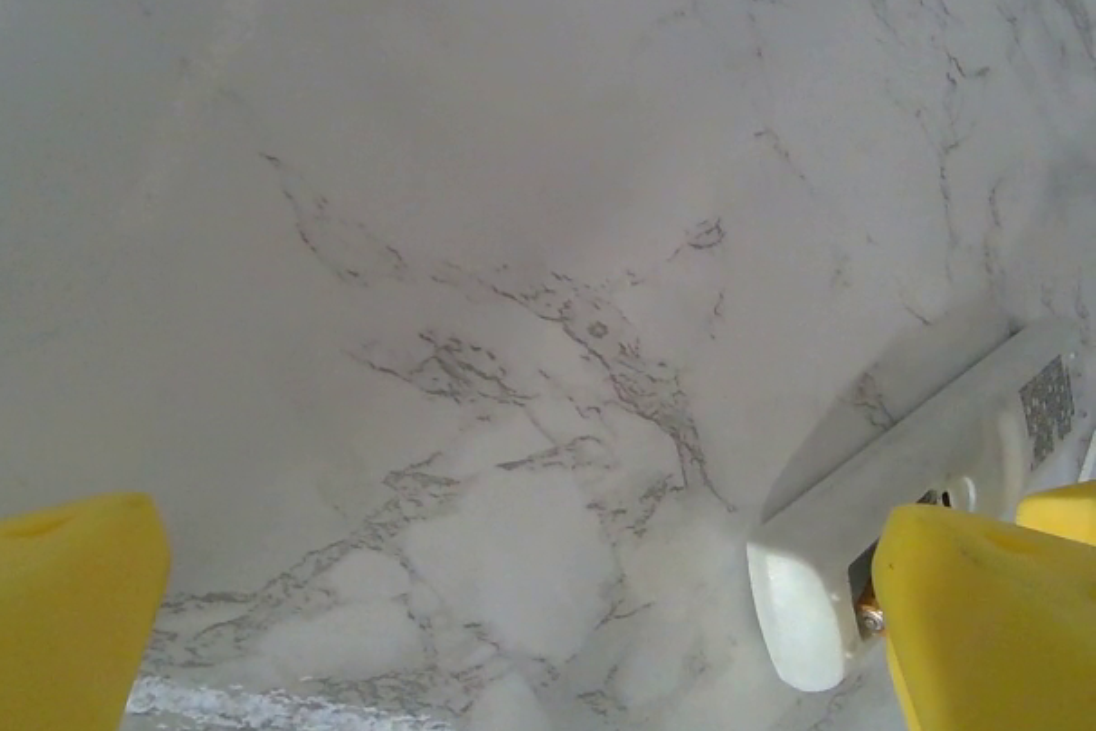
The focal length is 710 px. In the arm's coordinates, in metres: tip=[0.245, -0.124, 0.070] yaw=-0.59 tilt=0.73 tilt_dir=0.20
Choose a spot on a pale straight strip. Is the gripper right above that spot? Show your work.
Pale straight strip: pixel (297, 717)
Going straight down, the gripper lands at: (365, 450)
Error right in the image ≈ -0.014 m
Error up in the image ≈ -0.053 m
Image right, in the arm's axes = (cos(yaw), sin(yaw)) = (cos(-0.59), sin(-0.59)) = (0.831, -0.556)
Image up, in the arm's axes = (-sin(yaw), cos(yaw)) = (0.556, 0.831)
Move = error right * image right + error up * image up = -0.014 * (0.831, -0.556) + (-0.053) * (0.556, 0.831) = (-0.041, -0.036) m
Goal = tip + move = (0.245, -0.124) + (-0.041, -0.036) = (0.204, -0.160) m
Length of the move = sqrt((-0.041)^2 + (-0.036)^2) = 0.055 m
Lined up (within 0.02 m)? 0.055 >= 0.02, so no
